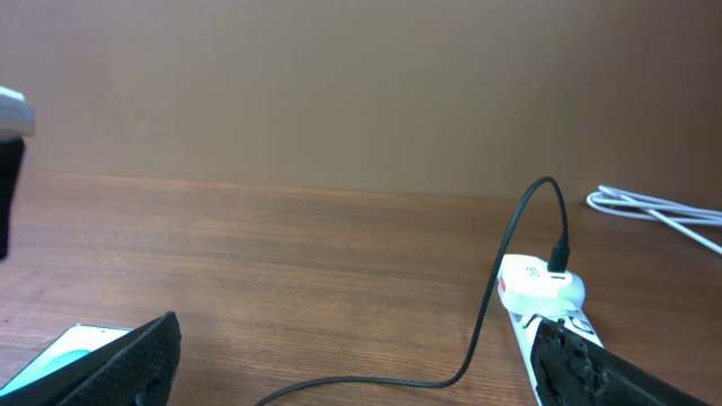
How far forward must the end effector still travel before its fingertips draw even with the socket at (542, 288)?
Approximately 19.2 centimetres.
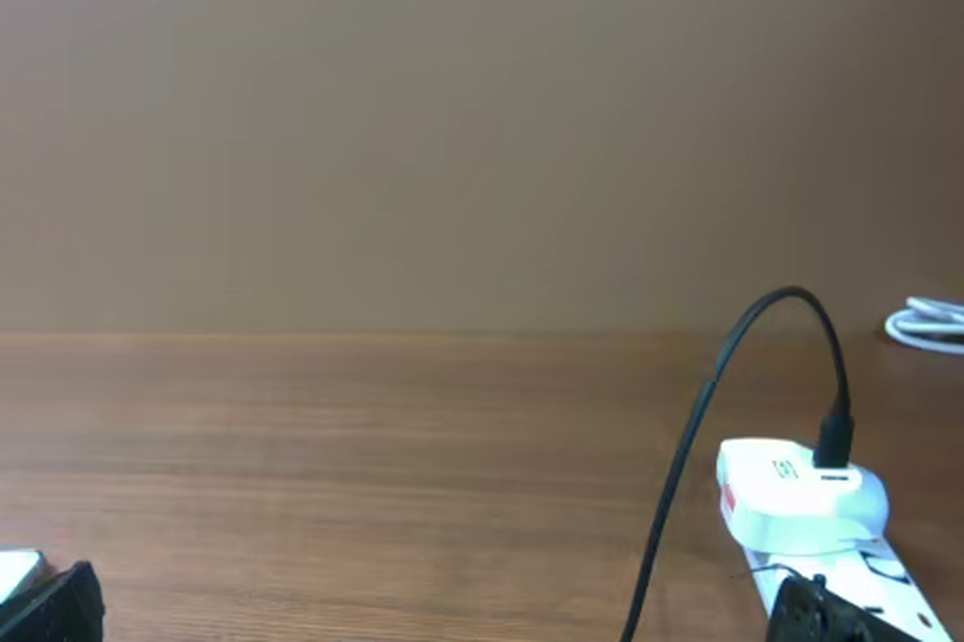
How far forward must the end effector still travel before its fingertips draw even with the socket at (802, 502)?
Approximately 19.1 centimetres.
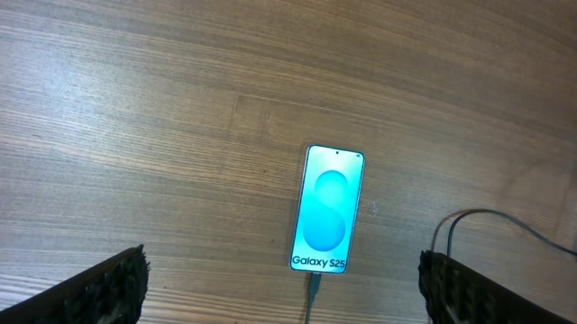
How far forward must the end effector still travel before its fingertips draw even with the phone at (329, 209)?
Approximately 21.1 centimetres.
